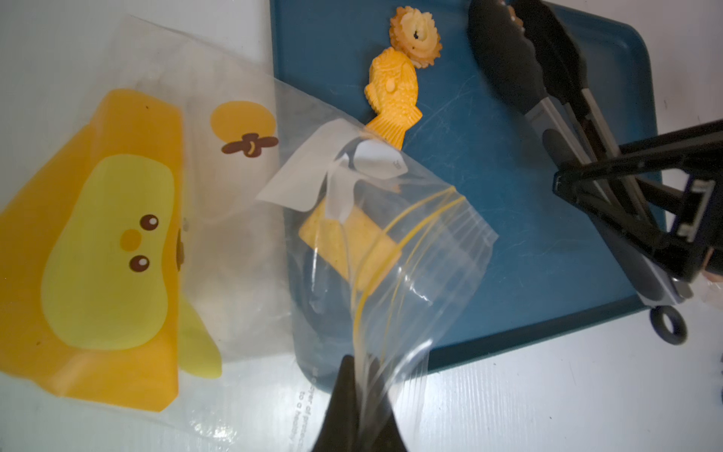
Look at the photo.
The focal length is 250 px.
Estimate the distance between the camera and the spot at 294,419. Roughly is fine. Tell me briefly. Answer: The camera is 16 centimetres from the spot at 294,419.
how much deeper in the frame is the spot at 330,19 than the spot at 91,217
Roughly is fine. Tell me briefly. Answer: 7 centimetres.
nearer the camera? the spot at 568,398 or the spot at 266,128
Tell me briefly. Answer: The nearer one is the spot at 266,128.
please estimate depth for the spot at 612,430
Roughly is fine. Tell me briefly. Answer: 24 centimetres.
